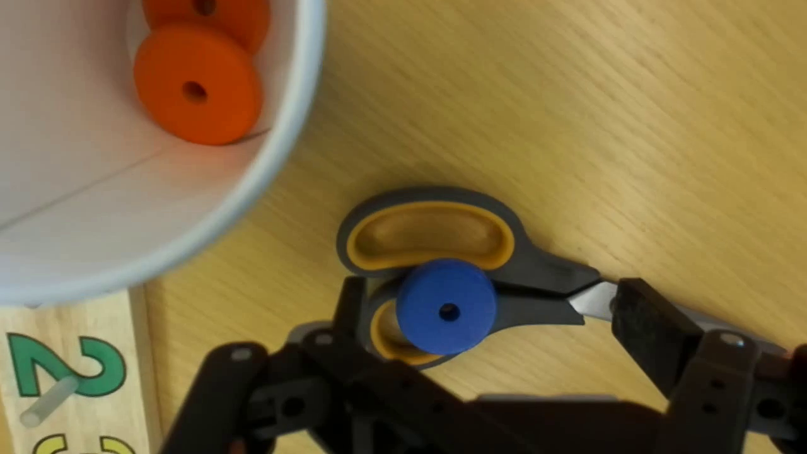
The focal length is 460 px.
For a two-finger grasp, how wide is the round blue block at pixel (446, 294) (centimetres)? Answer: ~3.5 centimetres
